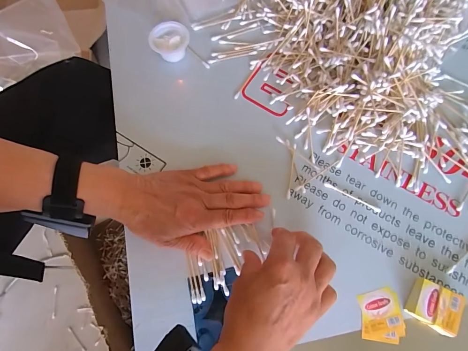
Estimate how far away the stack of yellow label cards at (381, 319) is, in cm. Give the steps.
Edge pixels: (385, 287), (385, 343)
Physical size ≈ 6.1 cm
Size in pixels = 343 − 287 = 56 px
Focal length ≈ 290 px
Depth = focal length × physical size ÷ size in pixels = 290 × 6.1 ÷ 56 = 31.6 cm
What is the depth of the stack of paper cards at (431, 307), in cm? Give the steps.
Edge pixels: (408, 296), (461, 319)
Physical size ≈ 6.2 cm
Size in pixels = √((461 − 408)² + (319 − 296)²) = 58 px
Depth = focal length × physical size ÷ size in pixels = 290 × 6.2 ÷ 58 = 31.0 cm
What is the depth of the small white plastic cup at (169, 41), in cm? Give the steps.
Edge pixels: (148, 41), (189, 41)
Physical size ≈ 5.9 cm
Size in pixels = 189 − 148 = 41 px
Depth = focal length × physical size ÷ size in pixels = 290 × 5.9 ÷ 41 = 41.7 cm
